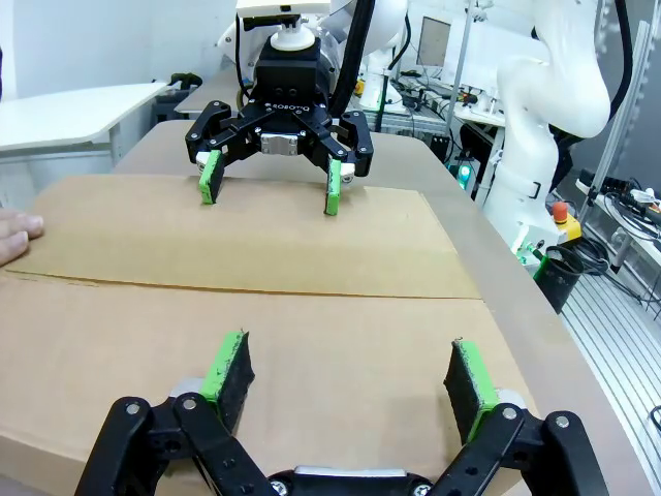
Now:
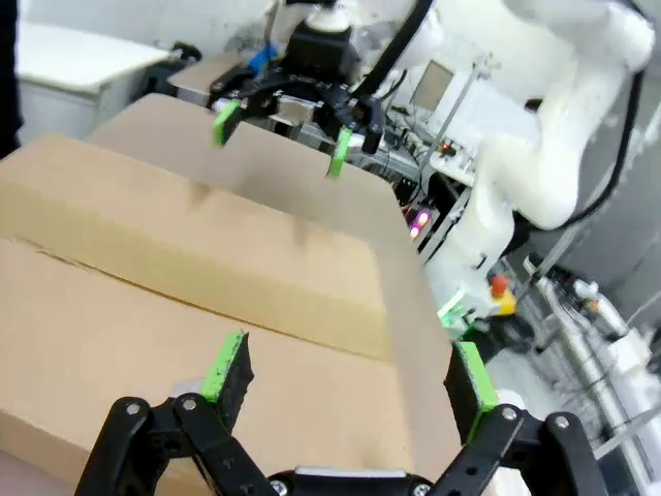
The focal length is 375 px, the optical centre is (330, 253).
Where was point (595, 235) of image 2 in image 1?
[634, 143]
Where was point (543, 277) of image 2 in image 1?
[599, 193]
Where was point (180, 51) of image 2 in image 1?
[179, 82]
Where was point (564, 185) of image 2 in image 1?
[593, 87]
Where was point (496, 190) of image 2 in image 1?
[528, 115]
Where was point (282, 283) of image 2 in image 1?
[338, 246]
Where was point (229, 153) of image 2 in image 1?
hidden
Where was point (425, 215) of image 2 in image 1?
[466, 168]
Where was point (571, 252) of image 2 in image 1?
[617, 165]
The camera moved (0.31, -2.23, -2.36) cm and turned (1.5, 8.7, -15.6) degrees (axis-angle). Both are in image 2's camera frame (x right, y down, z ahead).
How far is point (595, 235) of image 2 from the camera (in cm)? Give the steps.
Match in image 1: (634, 143)
Lens distortion: too large to triangulate
Depth by eye ~ 244.2 cm
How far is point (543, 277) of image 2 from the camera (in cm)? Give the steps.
Match in image 1: (599, 193)
Lens distortion: too large to triangulate
Depth by eye ~ 95.3 cm
